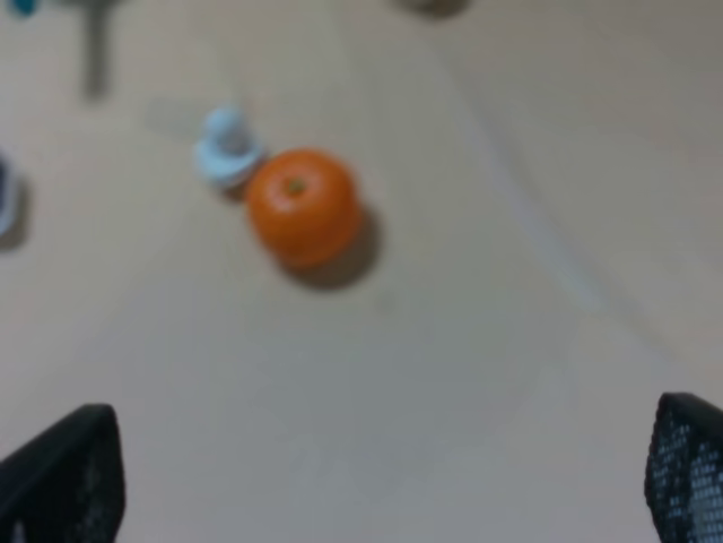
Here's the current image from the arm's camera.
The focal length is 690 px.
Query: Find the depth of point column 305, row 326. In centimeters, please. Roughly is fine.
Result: 46 cm.
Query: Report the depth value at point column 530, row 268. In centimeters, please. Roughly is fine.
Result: 47 cm.
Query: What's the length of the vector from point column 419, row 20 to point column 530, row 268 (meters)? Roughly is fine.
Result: 0.22 m.
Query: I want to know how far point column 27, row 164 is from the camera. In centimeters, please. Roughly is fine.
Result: 51 cm.
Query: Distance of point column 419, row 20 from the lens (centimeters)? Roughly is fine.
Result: 54 cm.
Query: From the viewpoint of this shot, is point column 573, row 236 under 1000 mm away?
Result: Yes.
